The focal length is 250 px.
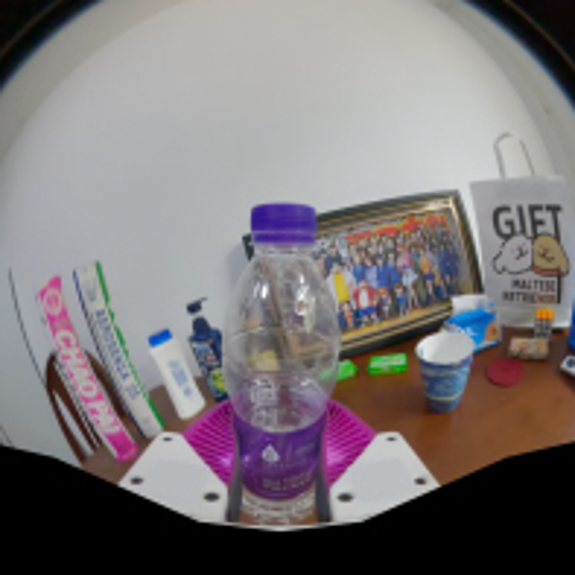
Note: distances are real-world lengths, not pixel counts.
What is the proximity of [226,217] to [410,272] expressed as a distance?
1.592ft

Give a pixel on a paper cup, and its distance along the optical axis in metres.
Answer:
[445, 372], 0.280 metres

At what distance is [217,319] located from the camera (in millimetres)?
669

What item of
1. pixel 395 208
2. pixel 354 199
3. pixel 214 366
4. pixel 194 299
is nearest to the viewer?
pixel 214 366

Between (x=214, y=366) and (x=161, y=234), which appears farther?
(x=161, y=234)

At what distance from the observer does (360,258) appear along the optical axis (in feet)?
1.931

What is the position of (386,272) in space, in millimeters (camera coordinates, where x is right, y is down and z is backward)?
(239, -37, -584)

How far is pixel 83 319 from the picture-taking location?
2.179 feet

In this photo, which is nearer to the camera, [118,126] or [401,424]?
[401,424]

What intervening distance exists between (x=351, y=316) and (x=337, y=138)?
0.470m

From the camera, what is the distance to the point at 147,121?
0.579 m

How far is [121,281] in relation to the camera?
65.2 centimetres

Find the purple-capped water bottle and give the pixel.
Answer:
(281, 354)

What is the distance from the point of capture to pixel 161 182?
0.614m

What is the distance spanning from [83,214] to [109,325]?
512 millimetres

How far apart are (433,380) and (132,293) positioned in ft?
2.508

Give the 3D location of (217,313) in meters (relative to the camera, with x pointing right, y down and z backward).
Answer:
(-0.188, 0.070, -0.667)

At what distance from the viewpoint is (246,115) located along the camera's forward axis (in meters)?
0.586

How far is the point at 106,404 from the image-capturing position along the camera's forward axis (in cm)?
35.0
